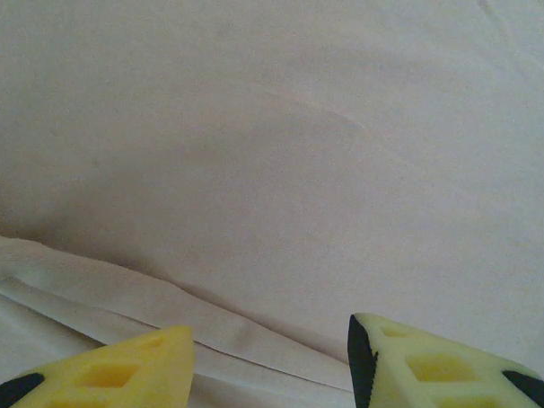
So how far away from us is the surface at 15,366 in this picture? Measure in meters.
0.116 m
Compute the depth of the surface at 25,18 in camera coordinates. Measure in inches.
3.9 in
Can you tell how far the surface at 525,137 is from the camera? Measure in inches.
6.3 in
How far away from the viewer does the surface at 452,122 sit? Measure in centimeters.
14.7 cm
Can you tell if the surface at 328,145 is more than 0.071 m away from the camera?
Yep
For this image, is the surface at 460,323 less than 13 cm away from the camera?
Nope
